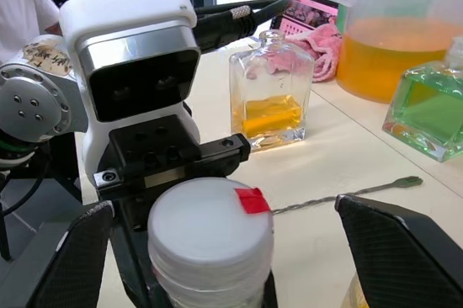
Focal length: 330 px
### Would you mind estimating how wide the square bottle is?
A) 0.182 m B) 0.098 m
B)

### How long is it, the square bottle?
A) 0.144 m B) 0.063 m C) 0.217 m D) 0.095 m
A)

